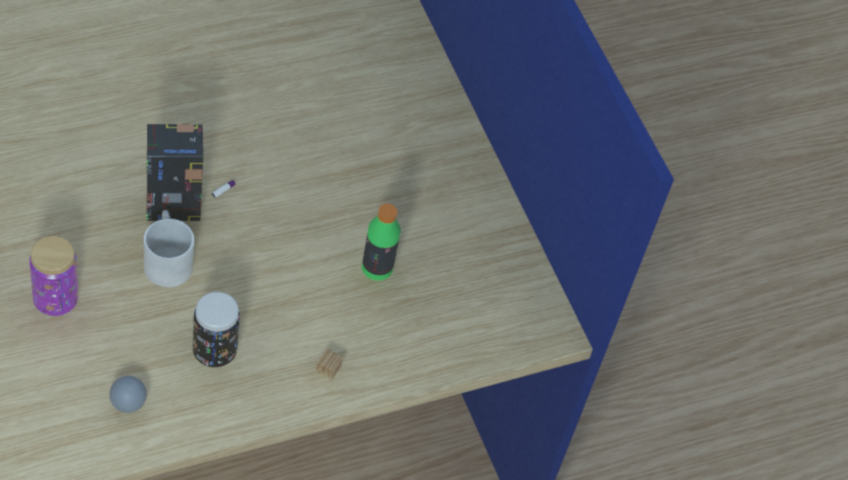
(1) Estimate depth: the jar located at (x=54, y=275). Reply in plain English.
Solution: Maybe 9.0ft.
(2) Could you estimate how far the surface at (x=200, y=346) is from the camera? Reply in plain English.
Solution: I'd say 9.1ft.
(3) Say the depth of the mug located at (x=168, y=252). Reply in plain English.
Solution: I'd say 9.6ft.
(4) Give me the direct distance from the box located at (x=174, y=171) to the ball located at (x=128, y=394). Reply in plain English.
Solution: 1.2ft or so.
